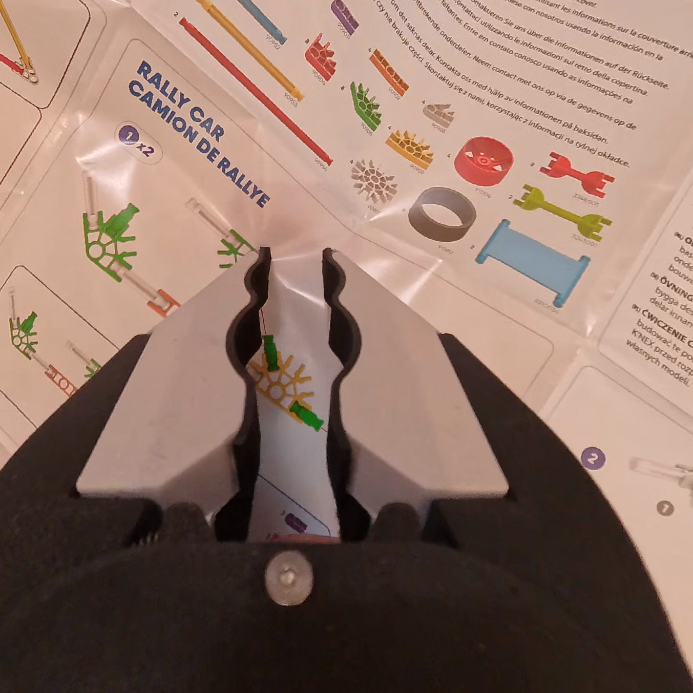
Tell me the distance from the viewpoint to the large glossy fold-out instruction sheet at pixel (441,41). I need it in inches.
I'd estimate 6.2 inches.
Distance of the spot at (642,181) from the lens? I need it in inches.
6.3 inches.
i need the depth for the spot at (1,431)
I need it in inches.
About 5.1 inches.
Which object lies further away from the lens, the spot at (126,407) or the spot at (648,352)?
The spot at (648,352) is the more distant one.
Please compute the straight-line distance between the spot at (1,431) and the large glossy fold-out instruction sheet at pixel (441,41). I need it in inches.
Roughly 8.6 inches in a straight line.
i need the depth for the spot at (383,292)
I need it in inches.
Roughly 4.3 inches from the viewpoint.
Let me check the distance from the spot at (268,83) to the spot at (126,407). I need it in inches.
~4.4 inches
